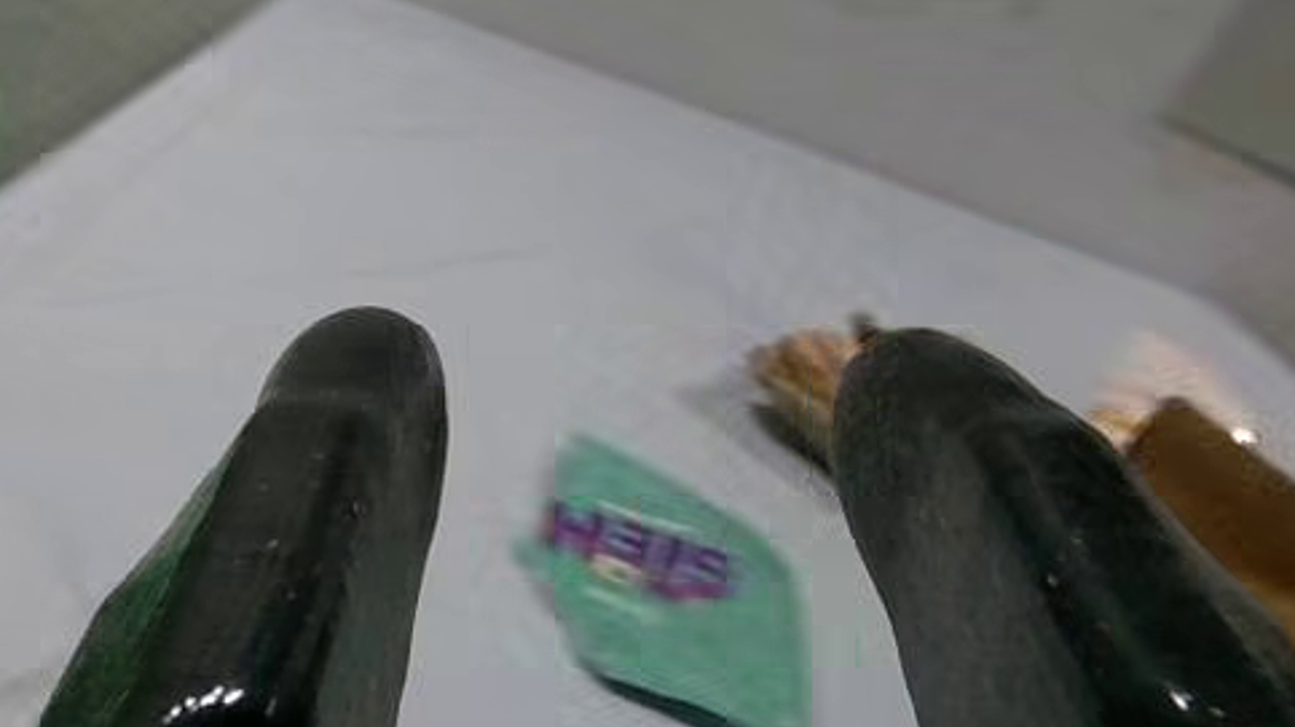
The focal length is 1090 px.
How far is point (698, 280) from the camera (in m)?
0.498
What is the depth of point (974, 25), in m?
0.881
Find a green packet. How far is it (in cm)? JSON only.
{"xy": [668, 586], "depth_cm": 27.3}
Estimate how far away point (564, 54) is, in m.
0.887
